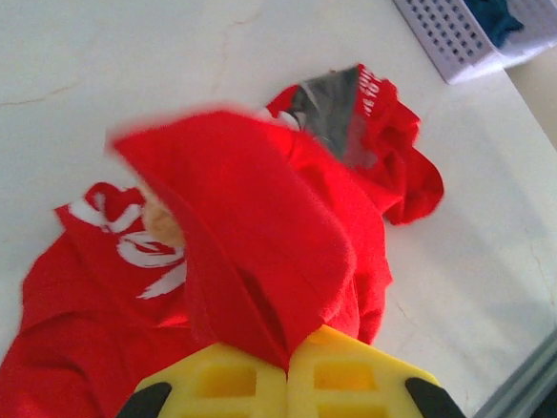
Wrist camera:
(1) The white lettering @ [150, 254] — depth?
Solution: 25.5 cm
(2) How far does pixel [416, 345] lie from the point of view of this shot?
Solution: 36.1 cm
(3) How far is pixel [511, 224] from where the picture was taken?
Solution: 48.0 cm
